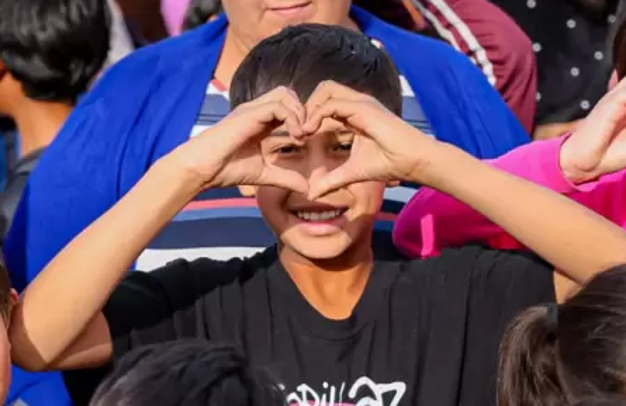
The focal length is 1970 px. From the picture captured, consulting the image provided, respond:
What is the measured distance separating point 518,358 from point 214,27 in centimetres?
122

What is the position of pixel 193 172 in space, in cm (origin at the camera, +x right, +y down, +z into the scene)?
(-19, -5, 311)

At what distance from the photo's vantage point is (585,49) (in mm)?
5266

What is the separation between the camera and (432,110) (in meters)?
3.78

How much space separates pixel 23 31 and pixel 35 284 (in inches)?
73.3

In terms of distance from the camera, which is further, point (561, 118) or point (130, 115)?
point (561, 118)

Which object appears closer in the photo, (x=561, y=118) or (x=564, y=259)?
(x=564, y=259)

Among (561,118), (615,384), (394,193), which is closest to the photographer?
(615,384)

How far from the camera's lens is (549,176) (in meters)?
3.45

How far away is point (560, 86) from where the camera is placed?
5.24 meters

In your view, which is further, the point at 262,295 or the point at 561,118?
the point at 561,118

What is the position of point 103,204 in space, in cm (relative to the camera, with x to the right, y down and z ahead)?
(-39, 0, 366)

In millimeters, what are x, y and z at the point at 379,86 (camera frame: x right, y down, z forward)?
(112, -198, 3362)

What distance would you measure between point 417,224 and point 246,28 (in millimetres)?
566

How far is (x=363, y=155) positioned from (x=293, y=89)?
0.61 ft

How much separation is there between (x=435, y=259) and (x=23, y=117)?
1.95 m

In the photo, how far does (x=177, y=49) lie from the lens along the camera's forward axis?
385 cm

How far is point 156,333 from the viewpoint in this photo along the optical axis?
317cm

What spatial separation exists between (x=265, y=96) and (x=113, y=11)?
275 cm

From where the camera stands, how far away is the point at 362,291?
3244 mm

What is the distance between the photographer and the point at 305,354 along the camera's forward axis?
3169 millimetres

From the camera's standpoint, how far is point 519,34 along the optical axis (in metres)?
4.79

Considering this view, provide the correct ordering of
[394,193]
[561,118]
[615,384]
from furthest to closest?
[561,118] > [394,193] > [615,384]
